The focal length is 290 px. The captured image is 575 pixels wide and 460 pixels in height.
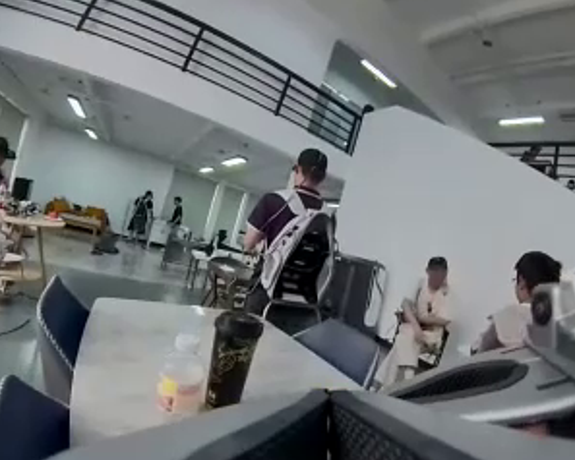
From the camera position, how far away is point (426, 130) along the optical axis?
3.620 metres

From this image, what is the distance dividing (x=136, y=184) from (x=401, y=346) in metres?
6.985

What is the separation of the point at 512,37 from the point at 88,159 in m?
9.328

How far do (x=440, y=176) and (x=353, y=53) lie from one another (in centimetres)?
372.7

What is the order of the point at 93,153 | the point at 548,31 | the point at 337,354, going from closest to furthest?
the point at 337,354 < the point at 548,31 < the point at 93,153

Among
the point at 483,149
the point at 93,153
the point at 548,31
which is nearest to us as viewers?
the point at 483,149

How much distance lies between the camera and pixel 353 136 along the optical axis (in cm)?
522.8

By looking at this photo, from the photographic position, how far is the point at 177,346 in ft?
1.488

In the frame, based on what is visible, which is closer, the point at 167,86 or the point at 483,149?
the point at 483,149

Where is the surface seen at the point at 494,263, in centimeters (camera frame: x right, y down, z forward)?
(205.0, 31.7, 245.8)

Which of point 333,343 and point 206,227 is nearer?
point 333,343

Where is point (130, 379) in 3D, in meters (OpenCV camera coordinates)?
(-0.321, 0.291, 0.518)

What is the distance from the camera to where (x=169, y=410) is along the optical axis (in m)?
0.434

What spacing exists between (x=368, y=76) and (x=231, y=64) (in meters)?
3.476

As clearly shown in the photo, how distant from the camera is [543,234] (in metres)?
2.127

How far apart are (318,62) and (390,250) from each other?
3.411 m

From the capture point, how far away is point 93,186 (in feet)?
21.335

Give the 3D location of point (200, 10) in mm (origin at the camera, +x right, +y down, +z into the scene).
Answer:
(-1313, -3117, 3674)

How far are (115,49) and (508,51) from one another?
6693mm

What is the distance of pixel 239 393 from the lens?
496 millimetres

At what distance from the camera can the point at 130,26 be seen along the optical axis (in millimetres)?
3276

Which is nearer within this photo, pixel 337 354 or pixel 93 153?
pixel 337 354

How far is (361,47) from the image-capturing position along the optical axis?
15.748 feet
